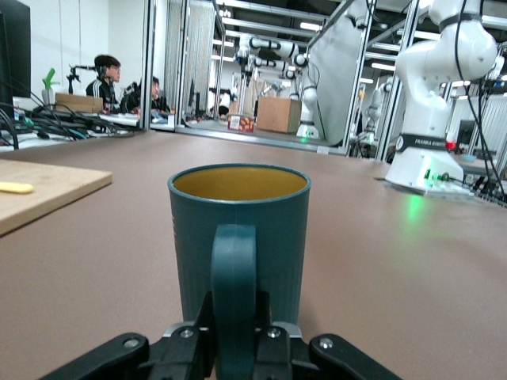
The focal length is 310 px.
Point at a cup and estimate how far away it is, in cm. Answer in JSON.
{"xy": [240, 214], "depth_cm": 13.4}
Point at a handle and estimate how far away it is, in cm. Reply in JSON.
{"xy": [233, 256], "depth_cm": 11.9}
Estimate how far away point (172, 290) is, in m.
0.25
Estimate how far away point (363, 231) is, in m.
0.45
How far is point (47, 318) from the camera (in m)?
0.20
